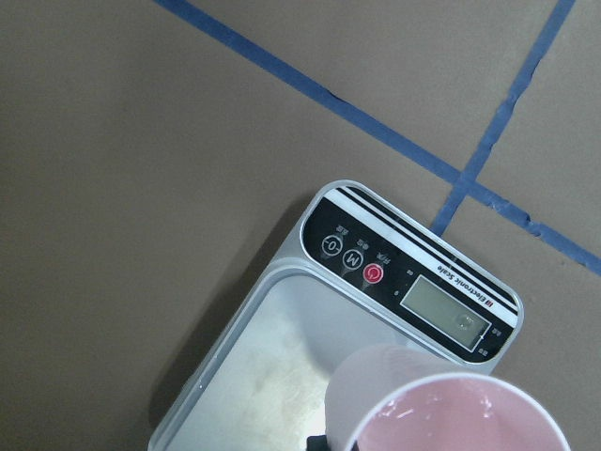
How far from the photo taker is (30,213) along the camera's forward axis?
0.829 feet

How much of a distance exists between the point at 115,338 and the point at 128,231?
6.5 cm

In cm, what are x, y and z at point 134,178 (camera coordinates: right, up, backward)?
(-9.7, 2.9, -25.6)

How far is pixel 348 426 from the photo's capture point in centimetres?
16.1

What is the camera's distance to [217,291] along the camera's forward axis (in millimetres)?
264

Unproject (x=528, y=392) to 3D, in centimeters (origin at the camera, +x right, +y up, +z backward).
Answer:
(14.8, -10.7, -28.5)

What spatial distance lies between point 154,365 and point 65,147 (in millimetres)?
139

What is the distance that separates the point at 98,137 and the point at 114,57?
0.153 feet

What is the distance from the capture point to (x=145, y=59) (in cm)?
25.2

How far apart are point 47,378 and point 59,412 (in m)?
0.023

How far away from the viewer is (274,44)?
10.06 inches

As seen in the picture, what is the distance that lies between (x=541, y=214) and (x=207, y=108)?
8.50 inches

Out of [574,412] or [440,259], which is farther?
[574,412]

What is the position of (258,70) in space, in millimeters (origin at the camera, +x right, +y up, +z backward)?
(-25, 92, -256)

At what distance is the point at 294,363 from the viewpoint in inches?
9.92

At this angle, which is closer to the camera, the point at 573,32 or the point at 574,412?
the point at 573,32

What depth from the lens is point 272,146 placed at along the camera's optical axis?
26.0 cm

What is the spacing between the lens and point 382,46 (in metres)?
0.259

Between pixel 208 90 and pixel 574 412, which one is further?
pixel 574 412

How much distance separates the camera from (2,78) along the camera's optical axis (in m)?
0.248

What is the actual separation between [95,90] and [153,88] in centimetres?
3.3
